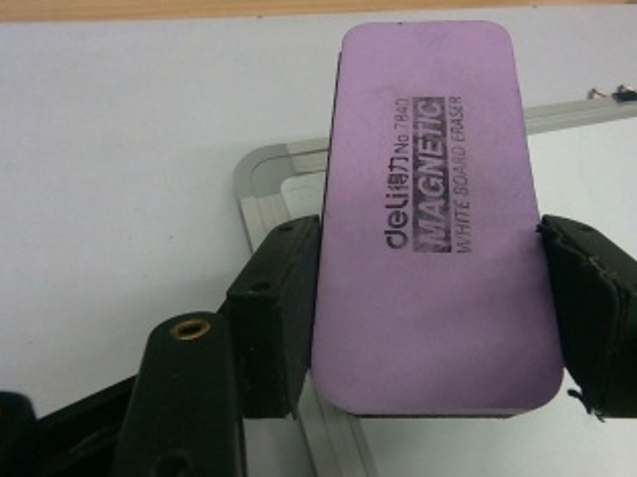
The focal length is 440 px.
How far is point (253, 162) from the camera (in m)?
0.179
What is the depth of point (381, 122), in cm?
10.2
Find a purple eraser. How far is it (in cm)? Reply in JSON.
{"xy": [437, 330], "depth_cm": 8.3}
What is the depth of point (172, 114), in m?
0.201
